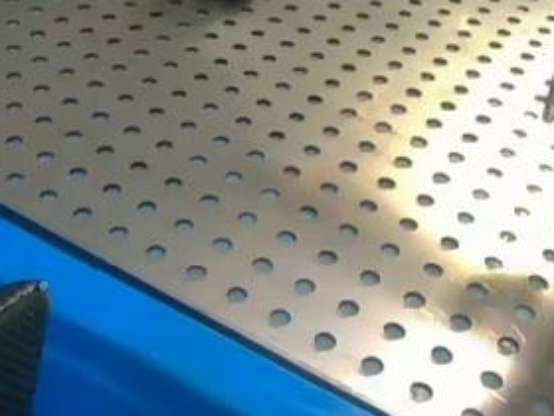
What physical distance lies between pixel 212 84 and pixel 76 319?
0.606 feet

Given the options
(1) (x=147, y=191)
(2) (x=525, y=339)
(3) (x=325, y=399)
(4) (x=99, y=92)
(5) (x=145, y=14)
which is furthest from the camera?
(5) (x=145, y=14)

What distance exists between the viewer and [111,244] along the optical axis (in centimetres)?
24.1

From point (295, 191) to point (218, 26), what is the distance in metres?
0.11

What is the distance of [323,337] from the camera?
0.23 metres

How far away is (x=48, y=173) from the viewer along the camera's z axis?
0.26 metres

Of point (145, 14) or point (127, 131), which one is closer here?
point (127, 131)

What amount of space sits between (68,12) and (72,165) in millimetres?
109

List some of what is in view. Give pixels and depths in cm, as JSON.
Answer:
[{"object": "steel tray", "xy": [86, 76], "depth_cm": 30.8}]

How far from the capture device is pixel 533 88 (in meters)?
0.33

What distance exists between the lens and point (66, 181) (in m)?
0.26

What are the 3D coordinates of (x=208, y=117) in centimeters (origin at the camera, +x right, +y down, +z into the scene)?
(-2.6, -3.4, 29.5)

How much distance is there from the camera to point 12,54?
31.6 centimetres

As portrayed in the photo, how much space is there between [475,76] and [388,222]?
111 millimetres

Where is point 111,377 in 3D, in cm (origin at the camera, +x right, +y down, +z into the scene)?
(-3.1, 3.2, 14.4)

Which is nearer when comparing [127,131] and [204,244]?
[204,244]

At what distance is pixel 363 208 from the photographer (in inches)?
10.58

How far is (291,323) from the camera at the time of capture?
0.737 ft
